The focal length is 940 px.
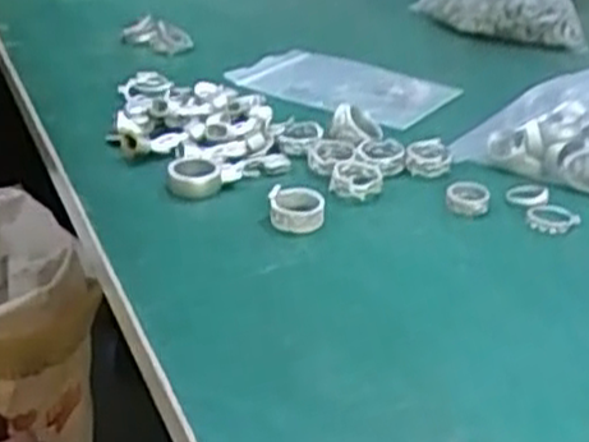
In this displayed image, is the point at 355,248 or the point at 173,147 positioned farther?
the point at 173,147

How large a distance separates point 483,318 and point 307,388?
0.08 m

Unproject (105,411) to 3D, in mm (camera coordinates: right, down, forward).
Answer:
(-236, 238, 1184)

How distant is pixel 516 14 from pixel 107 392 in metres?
0.76

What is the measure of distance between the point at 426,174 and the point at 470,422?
0.19 meters

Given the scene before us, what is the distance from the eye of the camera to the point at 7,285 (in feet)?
2.72

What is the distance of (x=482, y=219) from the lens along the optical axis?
1.433 ft

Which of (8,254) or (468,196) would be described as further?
(8,254)

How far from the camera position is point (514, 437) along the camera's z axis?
1.024 ft

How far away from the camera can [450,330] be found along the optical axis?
1.177 ft

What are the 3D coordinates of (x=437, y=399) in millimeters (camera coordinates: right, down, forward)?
(49, 62, 322)

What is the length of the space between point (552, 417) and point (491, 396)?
2.2 cm

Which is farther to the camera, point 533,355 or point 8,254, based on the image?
point 8,254

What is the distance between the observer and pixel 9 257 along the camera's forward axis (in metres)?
0.83

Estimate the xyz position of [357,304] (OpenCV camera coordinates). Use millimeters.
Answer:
(25, 33, 372)

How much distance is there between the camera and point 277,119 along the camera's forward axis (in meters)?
0.51

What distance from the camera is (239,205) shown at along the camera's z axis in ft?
1.46

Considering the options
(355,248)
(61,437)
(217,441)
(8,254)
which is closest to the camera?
(217,441)

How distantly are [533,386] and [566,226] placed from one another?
0.411 ft

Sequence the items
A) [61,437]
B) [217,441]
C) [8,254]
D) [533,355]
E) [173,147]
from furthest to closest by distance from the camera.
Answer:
[8,254] → [61,437] → [173,147] → [533,355] → [217,441]

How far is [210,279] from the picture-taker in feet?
1.30

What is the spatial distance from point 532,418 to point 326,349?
3.07 inches

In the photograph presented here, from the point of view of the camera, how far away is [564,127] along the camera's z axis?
0.47 metres
